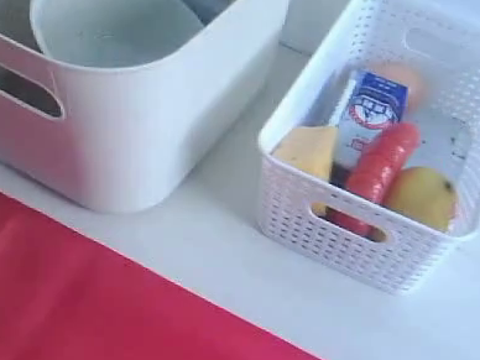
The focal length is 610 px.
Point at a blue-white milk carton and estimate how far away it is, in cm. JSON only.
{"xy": [375, 108], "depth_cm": 45.7}
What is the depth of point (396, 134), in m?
0.415
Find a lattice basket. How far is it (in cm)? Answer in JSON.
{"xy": [381, 227], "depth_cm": 37.6}
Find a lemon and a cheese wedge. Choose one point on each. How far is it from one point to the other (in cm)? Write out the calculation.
Lemon: pixel (424, 194), depth ~ 41.1 cm
Cheese wedge: pixel (307, 152), depth ~ 39.5 cm
Gap in the image plane ~ 8.4 cm
Depth gap = 41.1 - 39.5 = 1.6 cm
Straight-line distance = sqrt(gap in the image plane**2 + depth gap**2) = sqrt(8.4**2 + 1.6**2) = 8.6 cm
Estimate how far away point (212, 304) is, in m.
0.405
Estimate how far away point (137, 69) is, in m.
0.313
